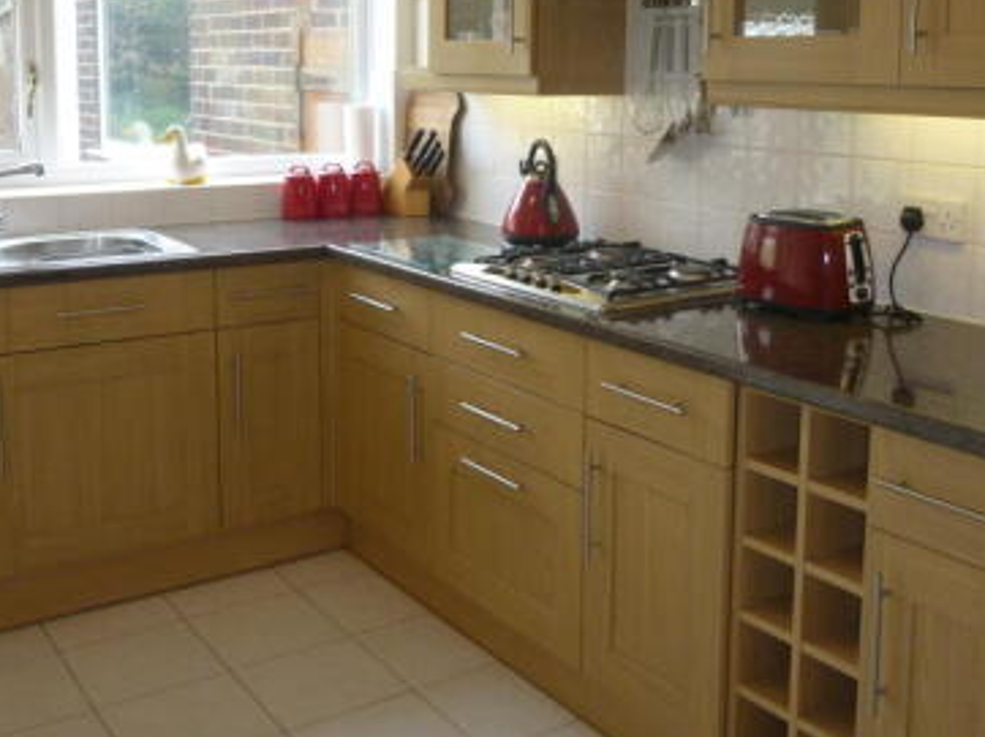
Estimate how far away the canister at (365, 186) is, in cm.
384.5
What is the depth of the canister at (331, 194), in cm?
381.1
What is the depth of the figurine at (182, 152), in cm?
361.6
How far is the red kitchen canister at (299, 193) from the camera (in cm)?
370.4
